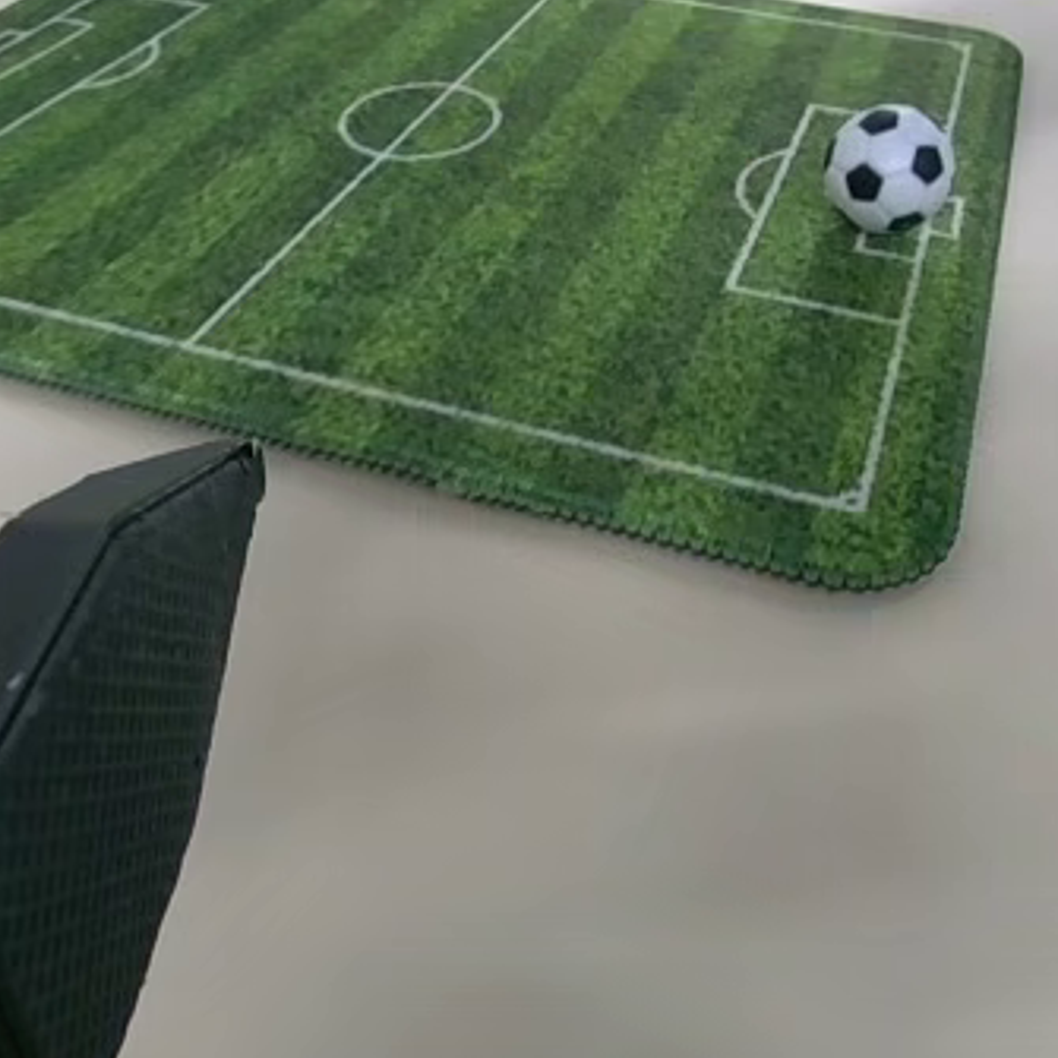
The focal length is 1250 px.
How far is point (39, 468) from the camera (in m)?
0.180
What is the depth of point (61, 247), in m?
0.218
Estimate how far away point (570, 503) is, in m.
0.171
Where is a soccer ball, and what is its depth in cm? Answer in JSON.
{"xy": [892, 156], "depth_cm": 22.1}
